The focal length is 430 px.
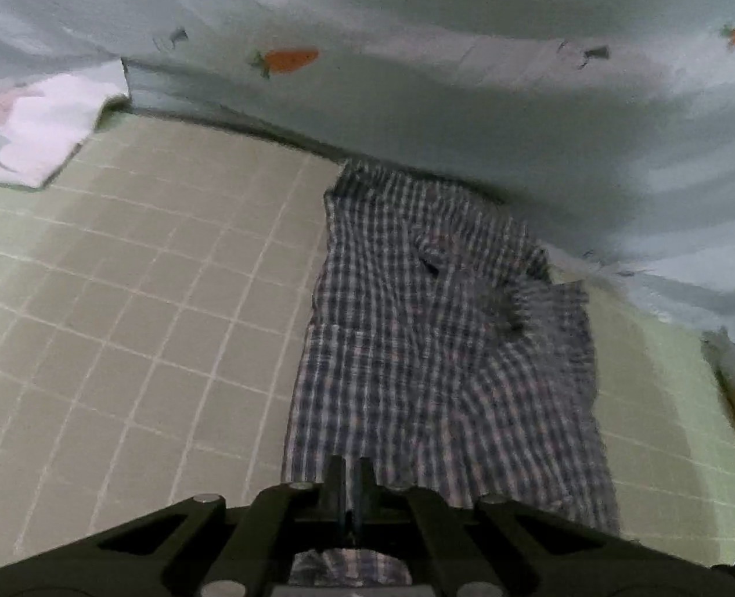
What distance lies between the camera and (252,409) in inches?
9.59

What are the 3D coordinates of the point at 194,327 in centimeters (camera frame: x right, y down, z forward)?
(-11.2, 1.7, 26.8)

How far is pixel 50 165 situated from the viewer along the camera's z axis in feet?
1.050

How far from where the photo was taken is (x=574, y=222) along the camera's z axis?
45.1cm

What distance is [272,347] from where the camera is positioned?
27.7 centimetres

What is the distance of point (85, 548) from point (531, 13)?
417mm

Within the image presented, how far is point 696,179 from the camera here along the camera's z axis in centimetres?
36.9

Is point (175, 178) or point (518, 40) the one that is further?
point (175, 178)

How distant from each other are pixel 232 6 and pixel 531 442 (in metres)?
0.426

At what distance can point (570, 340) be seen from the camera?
339 mm

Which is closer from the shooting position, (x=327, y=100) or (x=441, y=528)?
(x=441, y=528)

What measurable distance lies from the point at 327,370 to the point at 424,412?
0.064 metres

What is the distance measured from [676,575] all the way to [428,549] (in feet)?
0.154

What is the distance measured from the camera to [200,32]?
345mm

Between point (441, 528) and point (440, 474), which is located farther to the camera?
point (440, 474)

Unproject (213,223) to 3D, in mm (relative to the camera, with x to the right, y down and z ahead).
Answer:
(-125, -64, 338)

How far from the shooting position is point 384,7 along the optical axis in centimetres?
30.7
